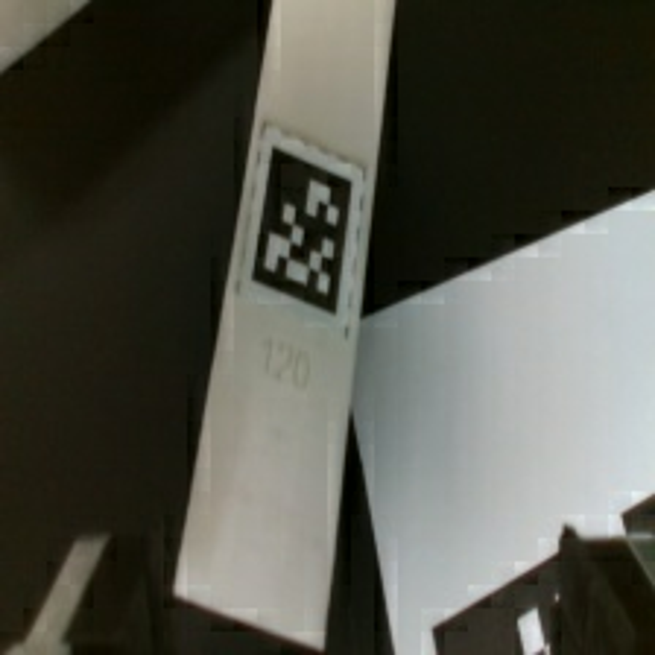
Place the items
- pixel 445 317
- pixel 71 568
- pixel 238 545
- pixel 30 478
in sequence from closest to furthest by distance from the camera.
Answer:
pixel 71 568
pixel 238 545
pixel 30 478
pixel 445 317

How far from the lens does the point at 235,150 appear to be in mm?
140

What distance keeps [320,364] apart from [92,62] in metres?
0.09

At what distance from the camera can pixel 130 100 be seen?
13.9 cm

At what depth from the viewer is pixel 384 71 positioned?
0.12m

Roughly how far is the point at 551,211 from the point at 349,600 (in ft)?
0.31

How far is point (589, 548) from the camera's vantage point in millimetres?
76

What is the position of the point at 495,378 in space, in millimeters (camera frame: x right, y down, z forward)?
(49, 10, 139)

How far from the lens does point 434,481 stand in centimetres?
13.2

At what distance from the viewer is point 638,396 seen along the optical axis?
5.69 inches

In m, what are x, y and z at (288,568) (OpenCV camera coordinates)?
(-0.009, 0.028, 0.094)

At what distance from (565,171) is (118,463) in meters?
0.15

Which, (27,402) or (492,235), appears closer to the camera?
(27,402)

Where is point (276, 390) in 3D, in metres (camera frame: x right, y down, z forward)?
(-0.012, 0.008, 0.100)

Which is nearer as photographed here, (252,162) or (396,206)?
(252,162)

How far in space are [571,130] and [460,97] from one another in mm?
39

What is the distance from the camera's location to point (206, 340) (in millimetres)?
130

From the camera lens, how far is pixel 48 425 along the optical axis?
0.12 meters

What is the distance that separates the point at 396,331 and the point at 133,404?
0.245ft

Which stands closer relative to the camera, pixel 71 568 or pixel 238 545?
pixel 71 568

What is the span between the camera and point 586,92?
162 mm

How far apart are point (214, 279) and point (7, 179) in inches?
2.35

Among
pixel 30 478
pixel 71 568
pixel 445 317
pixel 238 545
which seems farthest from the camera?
pixel 445 317
